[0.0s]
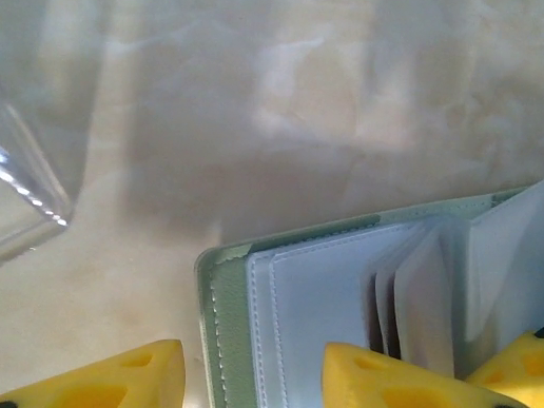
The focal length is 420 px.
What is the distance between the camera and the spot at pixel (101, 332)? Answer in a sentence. The camera is 9.8 centimetres from the spot at pixel (101, 332).
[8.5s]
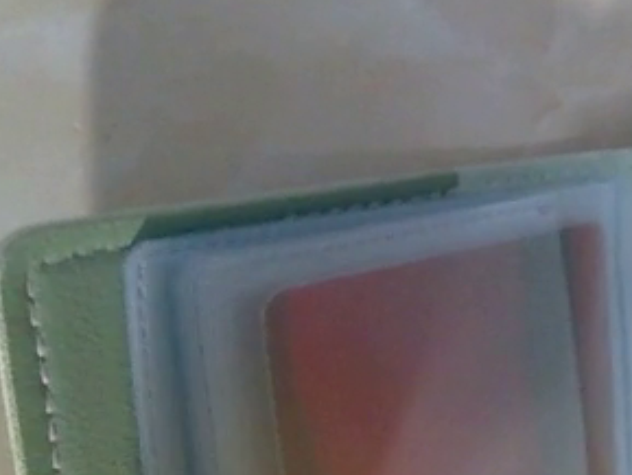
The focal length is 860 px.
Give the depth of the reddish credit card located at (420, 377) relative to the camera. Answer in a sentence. Its depth is about 10.4 centimetres.
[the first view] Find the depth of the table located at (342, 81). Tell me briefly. Looks like 12.2 centimetres.
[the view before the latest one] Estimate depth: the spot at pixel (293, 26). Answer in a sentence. The spot at pixel (293, 26) sits about 11.5 centimetres away.
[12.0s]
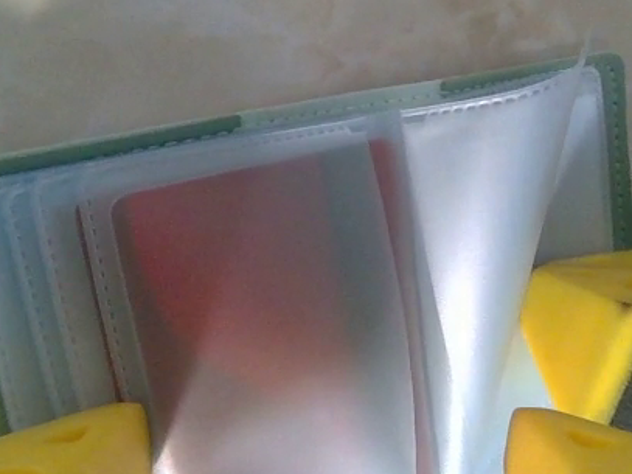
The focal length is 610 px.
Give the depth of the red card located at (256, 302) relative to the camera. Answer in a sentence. It's roughly 10.0 centimetres from the lens.
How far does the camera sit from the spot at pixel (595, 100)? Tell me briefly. Estimated at 14.9 centimetres.
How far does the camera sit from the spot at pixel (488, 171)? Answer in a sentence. Its depth is about 12.3 centimetres.
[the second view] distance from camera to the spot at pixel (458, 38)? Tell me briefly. Maybe 11.5 centimetres.
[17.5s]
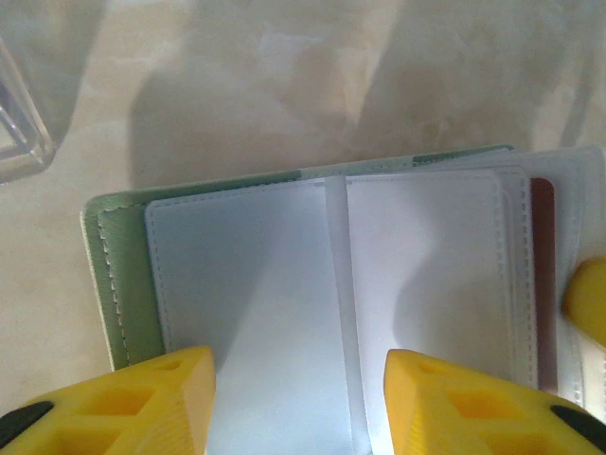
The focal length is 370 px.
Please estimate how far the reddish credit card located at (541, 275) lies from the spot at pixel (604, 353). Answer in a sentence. They're about 2.0 centimetres apart.
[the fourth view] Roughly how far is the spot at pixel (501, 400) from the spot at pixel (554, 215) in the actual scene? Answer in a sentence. I'd say 3.9 centimetres.
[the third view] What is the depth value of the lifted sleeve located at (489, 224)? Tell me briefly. About 12.4 centimetres.
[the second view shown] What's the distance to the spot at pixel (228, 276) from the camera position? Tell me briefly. 9.4 centimetres from the camera.
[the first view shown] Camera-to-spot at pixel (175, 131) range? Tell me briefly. 10.3 centimetres, roughly.
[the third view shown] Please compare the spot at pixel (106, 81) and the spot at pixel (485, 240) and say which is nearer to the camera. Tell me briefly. Going with the spot at pixel (106, 81).
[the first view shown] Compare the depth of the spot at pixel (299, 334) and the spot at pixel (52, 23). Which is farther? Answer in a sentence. The spot at pixel (299, 334) is the farther one.
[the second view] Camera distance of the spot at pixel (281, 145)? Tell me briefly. About 10.5 centimetres.
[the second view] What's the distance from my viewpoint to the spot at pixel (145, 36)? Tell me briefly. Approximately 9.8 centimetres.
